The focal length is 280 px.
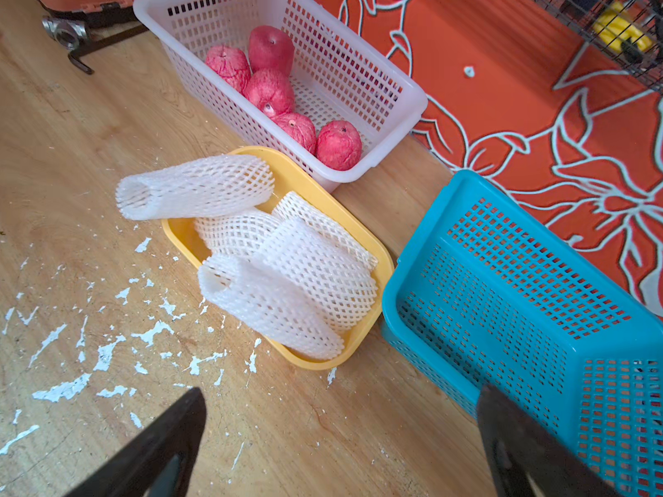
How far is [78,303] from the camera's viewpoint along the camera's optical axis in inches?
11.30

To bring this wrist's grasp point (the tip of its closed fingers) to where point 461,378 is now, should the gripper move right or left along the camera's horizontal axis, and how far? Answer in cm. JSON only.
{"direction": "right", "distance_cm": 11.1}

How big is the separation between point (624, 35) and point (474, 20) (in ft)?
0.788

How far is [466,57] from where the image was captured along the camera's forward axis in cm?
45.1

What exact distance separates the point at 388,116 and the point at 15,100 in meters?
0.511

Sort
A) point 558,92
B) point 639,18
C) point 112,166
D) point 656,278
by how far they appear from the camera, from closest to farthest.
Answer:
point 639,18
point 112,166
point 558,92
point 656,278

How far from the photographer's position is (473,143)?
517 millimetres

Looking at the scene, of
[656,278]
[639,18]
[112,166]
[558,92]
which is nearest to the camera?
[639,18]

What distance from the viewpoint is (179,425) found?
83mm

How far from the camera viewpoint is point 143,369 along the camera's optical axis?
278 millimetres

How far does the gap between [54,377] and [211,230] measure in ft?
0.578

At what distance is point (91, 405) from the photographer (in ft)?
0.845

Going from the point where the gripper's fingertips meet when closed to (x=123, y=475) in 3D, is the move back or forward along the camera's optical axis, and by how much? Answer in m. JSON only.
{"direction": "back", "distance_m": 0.032}

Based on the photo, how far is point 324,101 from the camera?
52.0 cm

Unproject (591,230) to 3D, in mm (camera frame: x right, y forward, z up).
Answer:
(447, 459, 29)

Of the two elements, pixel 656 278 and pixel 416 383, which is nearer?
pixel 416 383

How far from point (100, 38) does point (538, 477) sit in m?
0.663

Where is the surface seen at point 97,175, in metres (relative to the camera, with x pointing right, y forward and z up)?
(-0.283, 0.348, 0.083)

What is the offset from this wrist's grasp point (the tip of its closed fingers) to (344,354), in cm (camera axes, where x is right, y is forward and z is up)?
(0.9, 17.4, -4.6)

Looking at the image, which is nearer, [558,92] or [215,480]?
[215,480]

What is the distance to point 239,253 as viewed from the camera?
0.902 feet

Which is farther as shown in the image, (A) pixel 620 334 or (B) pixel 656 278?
(B) pixel 656 278

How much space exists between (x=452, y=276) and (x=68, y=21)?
666 millimetres

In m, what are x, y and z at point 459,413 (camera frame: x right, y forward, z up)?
(0.158, 0.340, -0.189)

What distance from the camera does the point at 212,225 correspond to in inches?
12.18

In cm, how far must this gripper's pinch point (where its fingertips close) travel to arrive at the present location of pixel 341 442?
24.3

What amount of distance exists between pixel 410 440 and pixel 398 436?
0.051 ft
